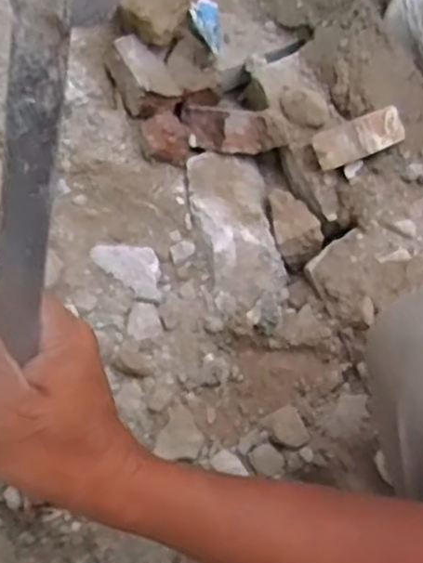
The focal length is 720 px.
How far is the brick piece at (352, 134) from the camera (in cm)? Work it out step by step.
Opposite edges: (314, 154), (402, 123)
True span ≈ 9.7 cm
Span in the image = √((402 − 314)² + (154 − 123)²) = 93 px
Distance = focal length × true span ÷ span in the image = 720 × 9.7 ÷ 93 = 75.1 cm
